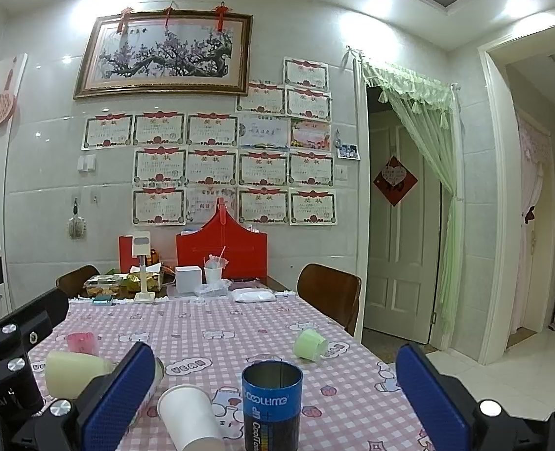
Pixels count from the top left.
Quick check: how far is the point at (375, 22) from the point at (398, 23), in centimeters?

19.4 cm

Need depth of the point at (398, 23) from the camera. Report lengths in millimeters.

1803 mm

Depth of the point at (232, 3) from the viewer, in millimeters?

1513 mm

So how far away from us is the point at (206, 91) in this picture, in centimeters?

148.0 cm

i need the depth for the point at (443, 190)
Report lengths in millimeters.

2096 mm

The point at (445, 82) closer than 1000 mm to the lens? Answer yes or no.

No

